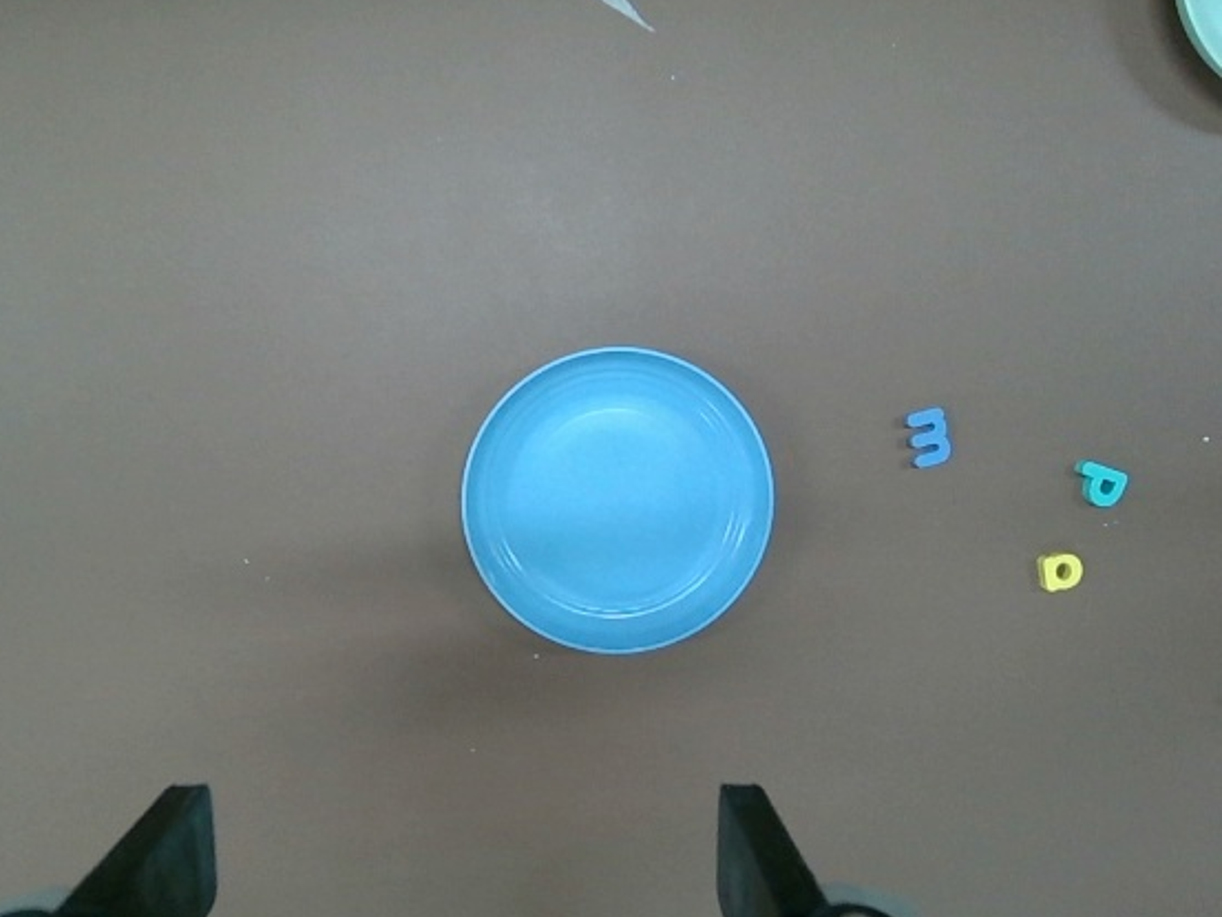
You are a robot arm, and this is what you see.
Q1. Looking at the picture, what's the actual width of the blue plate at <619, 487> in inches? A rough figure will do.
A1. 8 inches

Q2. At what distance from the camera does the blue plate at <619, 487> appear in inches? A rough figure will do.
A2. 22 inches

